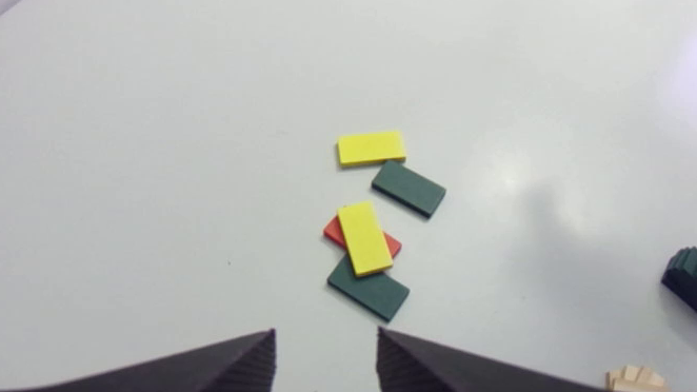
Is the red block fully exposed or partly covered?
The red block is partly covered by another block lying across it.
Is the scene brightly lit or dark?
Brightly lit
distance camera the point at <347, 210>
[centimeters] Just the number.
27.5
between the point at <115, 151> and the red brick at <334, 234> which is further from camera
point at <115, 151>
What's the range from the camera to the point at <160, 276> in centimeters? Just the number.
26.9
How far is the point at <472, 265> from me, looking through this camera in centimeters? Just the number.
26.9
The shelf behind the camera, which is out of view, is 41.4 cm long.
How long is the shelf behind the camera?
41.4 cm
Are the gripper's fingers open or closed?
Open
